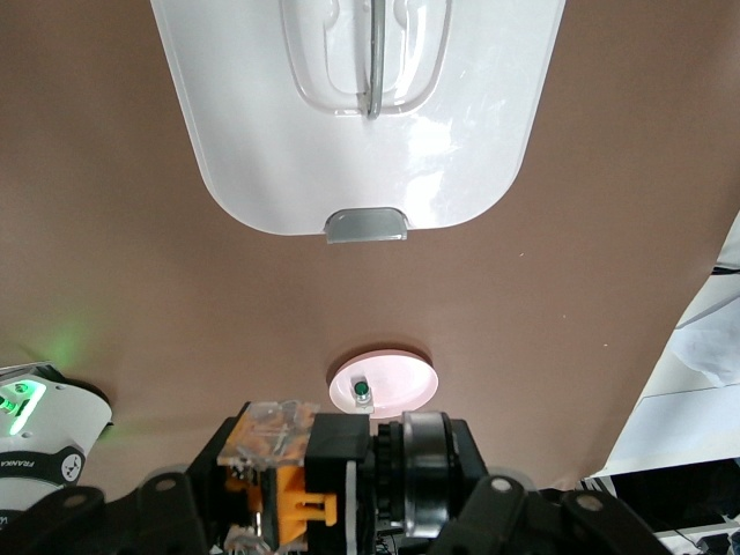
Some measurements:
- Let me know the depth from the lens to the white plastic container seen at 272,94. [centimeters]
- Maybe 27.9 centimetres.
